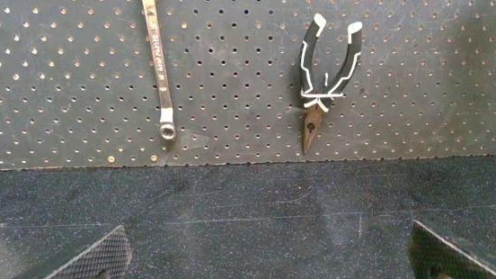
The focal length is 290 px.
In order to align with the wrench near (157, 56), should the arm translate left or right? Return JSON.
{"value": "left"}
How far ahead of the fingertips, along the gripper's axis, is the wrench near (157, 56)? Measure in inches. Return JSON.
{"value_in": 9.0}
